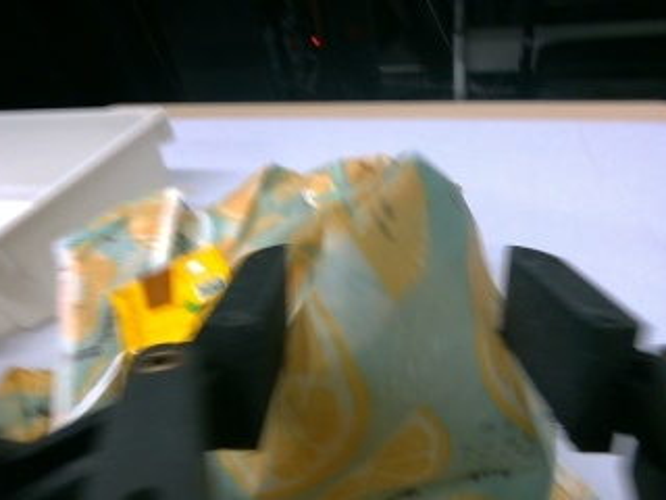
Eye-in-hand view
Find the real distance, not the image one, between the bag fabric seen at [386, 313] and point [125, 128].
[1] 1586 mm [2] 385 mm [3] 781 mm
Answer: [2] 385 mm
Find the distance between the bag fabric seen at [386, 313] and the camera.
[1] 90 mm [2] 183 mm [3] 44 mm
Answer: [1] 90 mm
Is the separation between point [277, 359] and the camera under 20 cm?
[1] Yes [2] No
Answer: [1] Yes
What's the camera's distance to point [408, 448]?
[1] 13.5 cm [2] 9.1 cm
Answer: [2] 9.1 cm
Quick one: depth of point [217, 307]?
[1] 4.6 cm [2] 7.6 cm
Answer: [2] 7.6 cm
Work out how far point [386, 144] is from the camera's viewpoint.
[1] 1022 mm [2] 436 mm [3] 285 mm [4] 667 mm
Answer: [2] 436 mm
